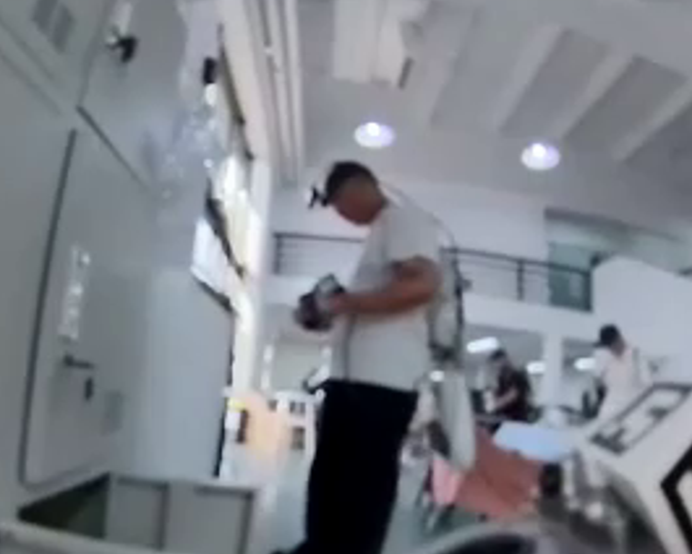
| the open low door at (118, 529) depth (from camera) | 473 mm |
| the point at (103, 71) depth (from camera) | 453 mm |
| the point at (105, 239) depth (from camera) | 466 mm |
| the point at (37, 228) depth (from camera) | 328 mm |
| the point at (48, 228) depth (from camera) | 346 mm |
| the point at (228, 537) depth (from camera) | 550 mm |
